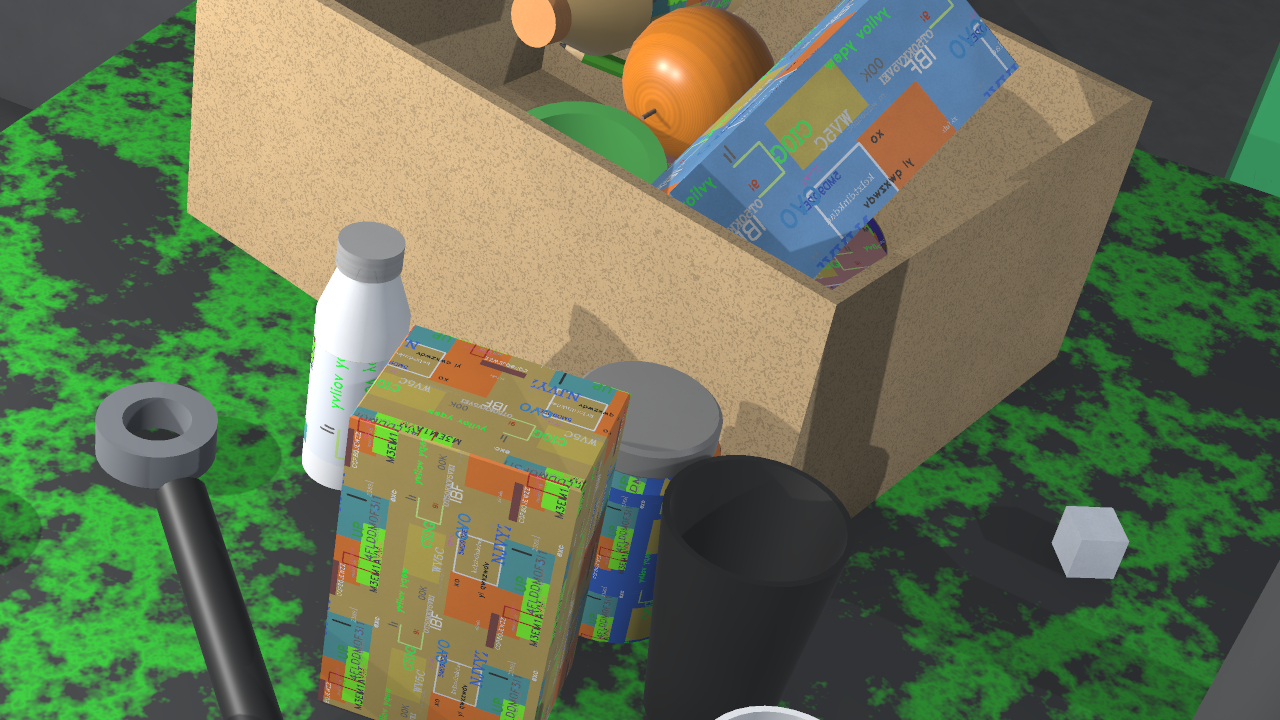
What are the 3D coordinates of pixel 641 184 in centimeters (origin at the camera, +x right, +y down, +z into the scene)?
(0.1, -7.8, 88.9)

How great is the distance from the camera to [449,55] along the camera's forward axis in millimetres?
1218

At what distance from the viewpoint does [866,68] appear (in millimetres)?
929

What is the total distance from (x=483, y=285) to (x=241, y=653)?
0.264 m

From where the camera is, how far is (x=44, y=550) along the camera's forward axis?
88.2cm

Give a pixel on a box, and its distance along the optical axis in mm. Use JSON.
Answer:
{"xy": [466, 534], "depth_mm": 764}

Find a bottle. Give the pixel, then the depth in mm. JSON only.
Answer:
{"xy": [352, 340], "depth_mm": 895}

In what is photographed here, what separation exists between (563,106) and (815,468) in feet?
0.780

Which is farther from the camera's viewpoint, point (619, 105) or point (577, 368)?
point (619, 105)

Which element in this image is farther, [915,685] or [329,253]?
[329,253]

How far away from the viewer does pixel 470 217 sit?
3.159ft

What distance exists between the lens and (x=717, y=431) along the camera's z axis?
0.849 meters

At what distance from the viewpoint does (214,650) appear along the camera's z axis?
77.6 cm

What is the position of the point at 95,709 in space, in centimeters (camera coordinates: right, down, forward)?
(-22.3, 14.3, 81.5)

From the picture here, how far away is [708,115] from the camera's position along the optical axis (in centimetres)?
99.4

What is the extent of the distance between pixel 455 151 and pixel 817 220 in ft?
0.583

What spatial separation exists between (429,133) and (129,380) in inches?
7.65

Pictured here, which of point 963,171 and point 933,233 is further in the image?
point 963,171

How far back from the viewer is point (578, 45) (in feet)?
3.463
